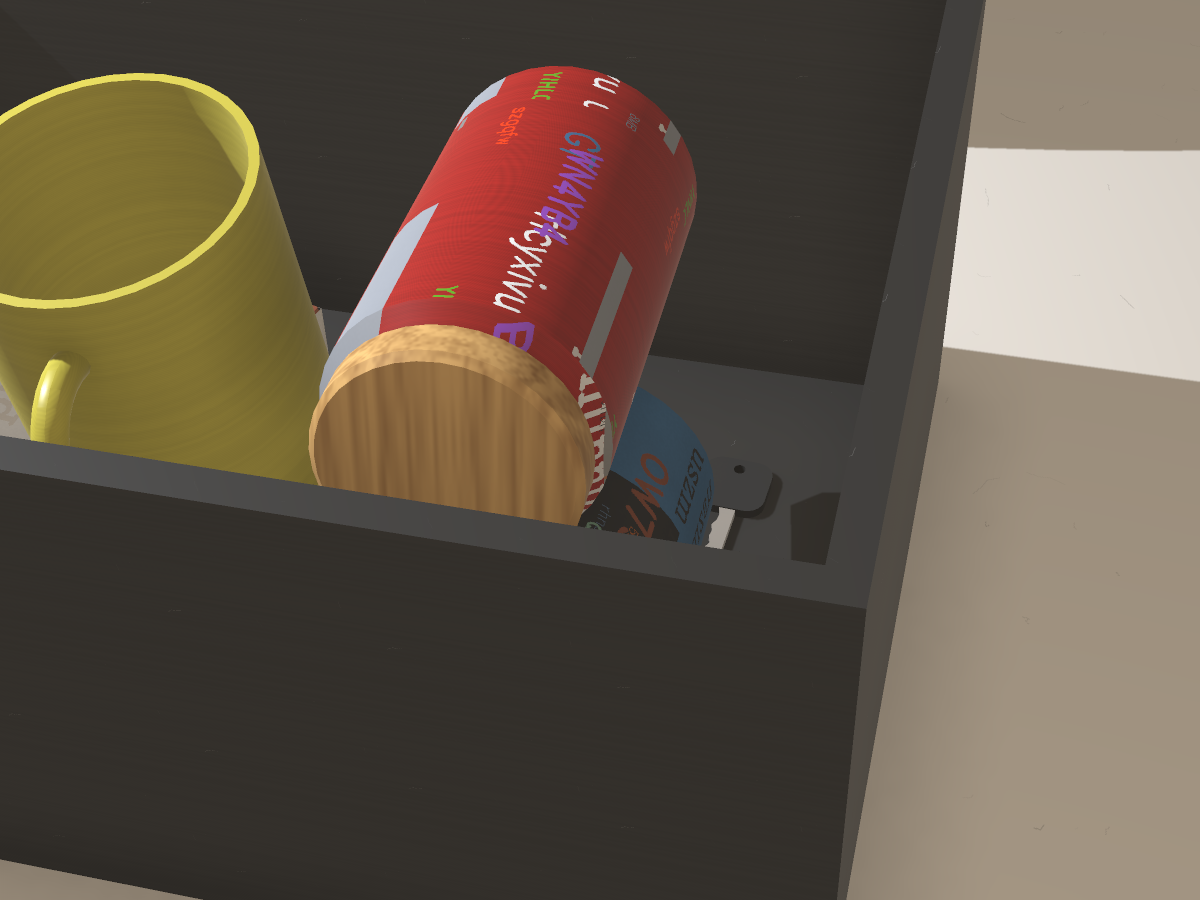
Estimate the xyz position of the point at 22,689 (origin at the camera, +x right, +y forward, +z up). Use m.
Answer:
(-0.150, 0.529, -0.062)

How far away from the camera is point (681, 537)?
23.39 inches

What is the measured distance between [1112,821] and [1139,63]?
0.39 meters

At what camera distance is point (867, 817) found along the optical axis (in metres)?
0.60

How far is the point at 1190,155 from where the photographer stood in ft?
2.69

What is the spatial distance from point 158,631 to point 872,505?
176 mm

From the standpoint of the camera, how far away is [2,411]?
0.68 meters

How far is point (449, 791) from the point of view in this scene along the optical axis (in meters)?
0.52

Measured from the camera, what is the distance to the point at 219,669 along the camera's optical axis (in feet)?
1.65

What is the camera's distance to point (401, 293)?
1.653 feet

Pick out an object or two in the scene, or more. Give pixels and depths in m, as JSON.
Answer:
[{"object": "key", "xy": [736, 494], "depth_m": 0.684}, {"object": "mug", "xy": [178, 331], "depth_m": 0.536}]

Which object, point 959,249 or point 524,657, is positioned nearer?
point 524,657

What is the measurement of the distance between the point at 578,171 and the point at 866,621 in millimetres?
170

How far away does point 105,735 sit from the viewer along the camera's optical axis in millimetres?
535

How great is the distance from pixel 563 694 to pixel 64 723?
0.14 metres

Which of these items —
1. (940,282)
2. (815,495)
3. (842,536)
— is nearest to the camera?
(842,536)

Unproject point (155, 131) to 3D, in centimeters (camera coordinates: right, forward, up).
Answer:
(-12.8, 58.9, 9.2)

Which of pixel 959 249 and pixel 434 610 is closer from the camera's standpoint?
pixel 434 610
